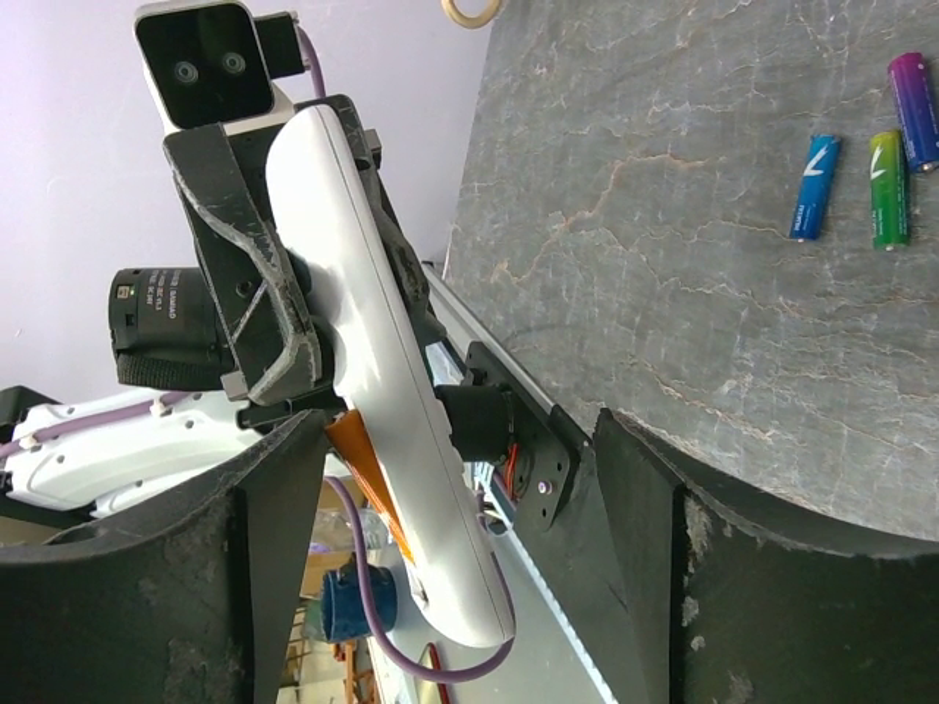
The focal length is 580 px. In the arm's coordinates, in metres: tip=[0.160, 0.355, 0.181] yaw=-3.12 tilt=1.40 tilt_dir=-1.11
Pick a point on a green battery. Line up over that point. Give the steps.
Green battery: at (888, 169)
Going straight down, the gripper lands at: (458, 423)
Offset right in the picture ≈ 0.026 m
Offset up in the picture ≈ 0.094 m
Picture right, in the arm's axes = (cos(yaw), sin(yaw)) = (cos(-3.12), sin(-3.12)) = (-1.000, -0.022)
Picture up, in the arm's axes = (-sin(yaw), cos(yaw)) = (0.022, -1.000)
Move = offset right * picture right + offset up * picture up = 0.026 * (-1.000, -0.022) + 0.094 * (0.022, -1.000) = (-0.024, -0.095) m
New position = tip + move = (0.160, 0.355) + (-0.024, -0.095) = (0.136, 0.260) m
Length of the move = sqrt((-0.024)^2 + (-0.095)^2) = 0.098 m
Lined up already (within 0.02 m)? 0.098 >= 0.02, so no
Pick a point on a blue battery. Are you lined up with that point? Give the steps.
Blue battery: at (823, 150)
Going straight down, the gripper lands at: (458, 423)
Offset right in the picture ≈ 0.004 m
Offset up in the picture ≈ 0.115 m
Picture right, in the arm's axes = (cos(yaw), sin(yaw)) = (cos(-3.12), sin(-3.12)) = (-1.000, -0.022)
Picture up, in the arm's axes = (-sin(yaw), cos(yaw)) = (0.022, -1.000)
Move = offset right * picture right + offset up * picture up = 0.004 * (-1.000, -0.022) + 0.115 * (0.022, -1.000) = (-0.001, -0.115) m
New position = tip + move = (0.160, 0.355) + (-0.001, -0.115) = (0.159, 0.240) m
Length of the move = sqrt((-0.001)^2 + (-0.115)^2) = 0.115 m
Lined up (within 0.02 m)? 0.115 >= 0.02, so no
